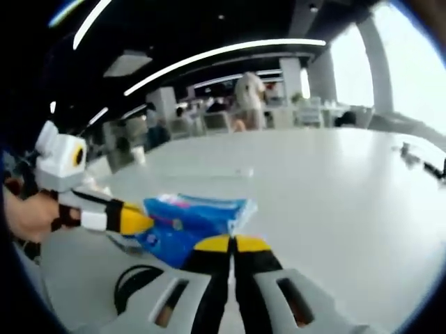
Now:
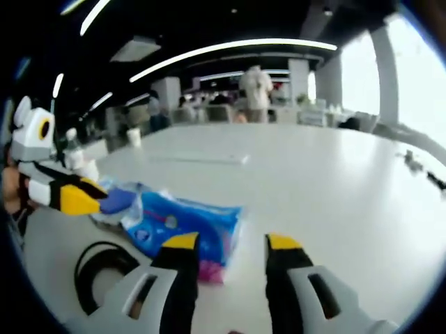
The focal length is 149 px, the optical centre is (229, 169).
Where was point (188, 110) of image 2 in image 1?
[186, 120]
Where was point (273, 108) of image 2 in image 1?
[269, 110]
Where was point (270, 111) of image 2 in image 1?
[266, 113]
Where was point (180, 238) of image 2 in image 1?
moved
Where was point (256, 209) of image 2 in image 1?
[264, 219]
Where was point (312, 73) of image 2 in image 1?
[304, 70]
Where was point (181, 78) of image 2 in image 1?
[175, 87]
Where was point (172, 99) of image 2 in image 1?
[168, 109]
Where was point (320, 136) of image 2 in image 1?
[317, 138]
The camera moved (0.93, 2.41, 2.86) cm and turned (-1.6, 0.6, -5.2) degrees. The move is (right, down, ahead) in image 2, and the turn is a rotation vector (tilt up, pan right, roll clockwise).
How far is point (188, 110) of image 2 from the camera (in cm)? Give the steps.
In image 1: (186, 120)
Lens distortion: too large to triangulate
Estimated depth ≈ 271.3 cm
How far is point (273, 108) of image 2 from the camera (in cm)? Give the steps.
In image 1: (269, 110)
Lens distortion: too large to triangulate
Estimated depth ≈ 265.3 cm
